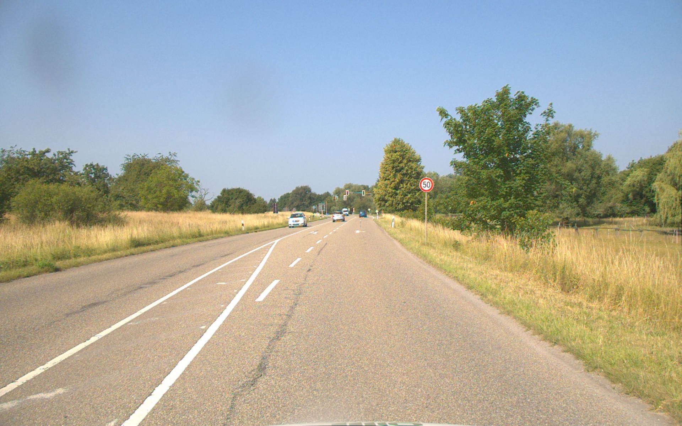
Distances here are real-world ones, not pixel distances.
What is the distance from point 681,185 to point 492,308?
7143cm

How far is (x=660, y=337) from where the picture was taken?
721cm

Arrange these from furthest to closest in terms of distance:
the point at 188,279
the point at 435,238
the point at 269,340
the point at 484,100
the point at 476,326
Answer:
1. the point at 435,238
2. the point at 484,100
3. the point at 188,279
4. the point at 476,326
5. the point at 269,340

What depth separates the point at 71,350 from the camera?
21.1 ft

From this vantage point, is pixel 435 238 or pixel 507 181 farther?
pixel 435 238

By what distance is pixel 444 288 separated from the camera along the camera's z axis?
38.3ft

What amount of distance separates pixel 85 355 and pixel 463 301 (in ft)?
20.2

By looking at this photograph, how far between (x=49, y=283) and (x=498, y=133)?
16743mm

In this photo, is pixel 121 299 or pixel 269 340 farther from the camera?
pixel 121 299

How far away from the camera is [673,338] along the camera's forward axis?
24.2 ft

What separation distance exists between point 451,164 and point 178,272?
12640mm

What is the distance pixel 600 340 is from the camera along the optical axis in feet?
21.0

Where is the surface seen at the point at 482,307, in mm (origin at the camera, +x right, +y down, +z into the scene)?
(2231, 1535, 9423)

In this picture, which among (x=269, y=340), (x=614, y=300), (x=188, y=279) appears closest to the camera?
(x=269, y=340)

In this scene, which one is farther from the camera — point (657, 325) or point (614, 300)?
point (614, 300)

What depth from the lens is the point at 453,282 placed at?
41.5ft

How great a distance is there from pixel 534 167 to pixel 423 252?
6.47 m

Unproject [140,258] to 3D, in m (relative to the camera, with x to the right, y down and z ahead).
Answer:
(-6.91, 1.58, 19.25)

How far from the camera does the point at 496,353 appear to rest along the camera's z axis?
6.50 m

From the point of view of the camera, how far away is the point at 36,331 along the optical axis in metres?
7.45

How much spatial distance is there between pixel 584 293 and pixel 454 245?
13.1 metres

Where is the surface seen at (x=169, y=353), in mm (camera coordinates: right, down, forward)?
(-1932, 1497, 6250)

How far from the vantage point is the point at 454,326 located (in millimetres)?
7925
